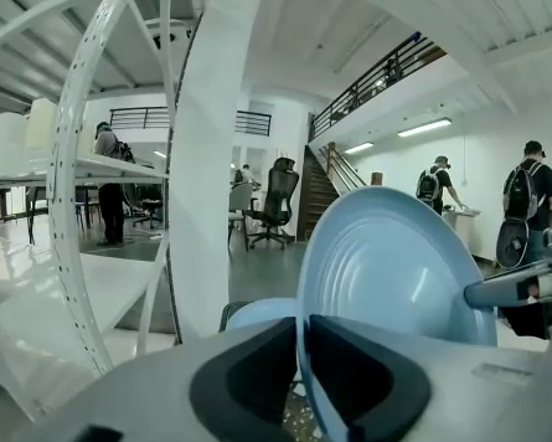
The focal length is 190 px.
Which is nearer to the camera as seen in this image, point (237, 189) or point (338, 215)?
point (338, 215)

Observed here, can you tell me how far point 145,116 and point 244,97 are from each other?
129.14 inches

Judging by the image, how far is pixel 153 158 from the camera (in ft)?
18.55

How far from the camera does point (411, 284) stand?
0.505 ft

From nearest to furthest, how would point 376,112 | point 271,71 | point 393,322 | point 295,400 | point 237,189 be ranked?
1. point 393,322
2. point 295,400
3. point 237,189
4. point 376,112
5. point 271,71

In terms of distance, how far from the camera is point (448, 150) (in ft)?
8.28

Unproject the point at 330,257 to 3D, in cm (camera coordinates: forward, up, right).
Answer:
(13.8, -2.8, 4.2)

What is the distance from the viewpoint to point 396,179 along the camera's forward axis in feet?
12.32

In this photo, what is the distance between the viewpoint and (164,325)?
90.6cm

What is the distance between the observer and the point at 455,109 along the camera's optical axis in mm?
2116

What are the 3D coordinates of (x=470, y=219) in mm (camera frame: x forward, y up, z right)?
(1943, 52, 2915)

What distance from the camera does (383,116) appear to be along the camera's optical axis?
2923 mm

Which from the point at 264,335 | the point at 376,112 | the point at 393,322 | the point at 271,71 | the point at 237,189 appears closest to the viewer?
the point at 264,335

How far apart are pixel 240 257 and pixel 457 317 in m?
2.22

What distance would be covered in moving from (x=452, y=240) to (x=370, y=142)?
5.11 m

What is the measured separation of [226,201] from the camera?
0.84 meters

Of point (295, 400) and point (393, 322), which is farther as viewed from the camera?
point (295, 400)

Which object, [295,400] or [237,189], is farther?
[237,189]

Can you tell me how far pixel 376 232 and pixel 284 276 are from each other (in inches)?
66.10

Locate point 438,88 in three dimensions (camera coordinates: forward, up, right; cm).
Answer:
(166.6, 185.5, 214.6)

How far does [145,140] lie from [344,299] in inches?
287.57

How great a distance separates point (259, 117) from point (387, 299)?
684.9 cm

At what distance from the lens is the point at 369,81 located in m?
3.30
